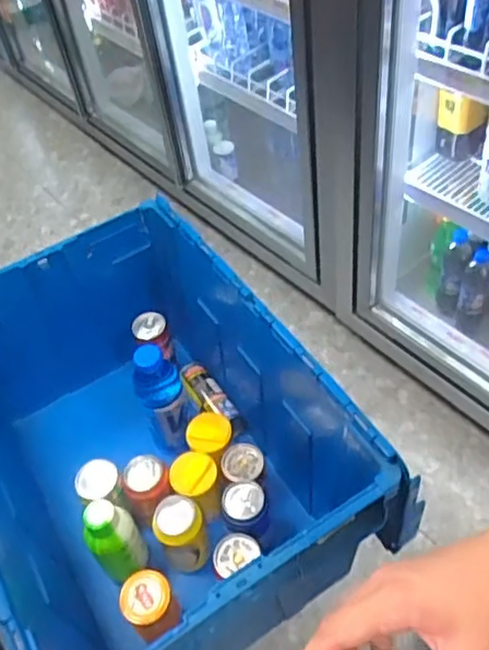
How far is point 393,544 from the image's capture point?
2.621 feet

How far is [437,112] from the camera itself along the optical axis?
4.142 feet

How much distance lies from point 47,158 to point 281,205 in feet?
3.60

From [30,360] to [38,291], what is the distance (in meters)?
0.12

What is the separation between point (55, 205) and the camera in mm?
2272

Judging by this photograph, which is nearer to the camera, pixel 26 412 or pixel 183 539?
pixel 183 539

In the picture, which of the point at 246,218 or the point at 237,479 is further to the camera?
the point at 246,218

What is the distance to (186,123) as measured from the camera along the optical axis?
1.85 metres

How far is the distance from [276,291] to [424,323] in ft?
1.63

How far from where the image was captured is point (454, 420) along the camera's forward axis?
5.025ft

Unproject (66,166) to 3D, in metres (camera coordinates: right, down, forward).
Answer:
(-0.653, -0.582, 2.331)

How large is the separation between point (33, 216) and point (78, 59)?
603mm

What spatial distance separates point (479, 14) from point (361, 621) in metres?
0.91

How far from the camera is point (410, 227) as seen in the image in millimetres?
1474

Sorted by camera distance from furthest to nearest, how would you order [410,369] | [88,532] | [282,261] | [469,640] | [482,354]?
[282,261] → [410,369] → [482,354] → [88,532] → [469,640]

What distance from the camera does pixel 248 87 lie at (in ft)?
5.12

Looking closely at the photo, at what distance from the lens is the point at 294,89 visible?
146.5cm

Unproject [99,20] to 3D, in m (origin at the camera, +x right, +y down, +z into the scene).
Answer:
(-0.478, -1.008, 2.074)

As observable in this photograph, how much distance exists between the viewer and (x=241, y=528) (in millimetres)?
870

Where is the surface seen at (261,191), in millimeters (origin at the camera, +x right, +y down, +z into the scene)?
(48, -386, 1838)

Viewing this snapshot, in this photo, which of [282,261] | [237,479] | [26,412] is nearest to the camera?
[237,479]

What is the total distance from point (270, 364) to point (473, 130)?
662mm

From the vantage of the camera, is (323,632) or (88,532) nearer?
(323,632)
